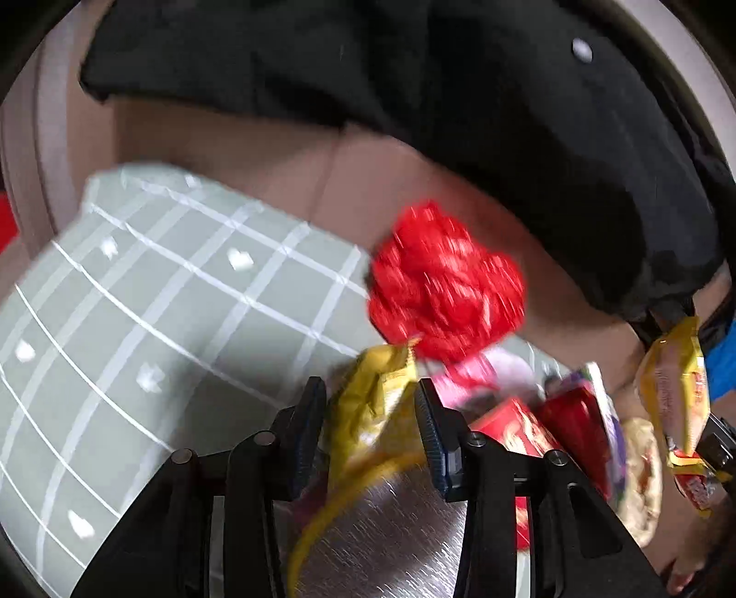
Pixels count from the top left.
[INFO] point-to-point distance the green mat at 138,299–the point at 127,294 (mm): 11
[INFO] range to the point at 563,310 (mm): 213
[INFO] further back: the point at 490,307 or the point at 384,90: point at 490,307
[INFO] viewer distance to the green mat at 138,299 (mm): 143
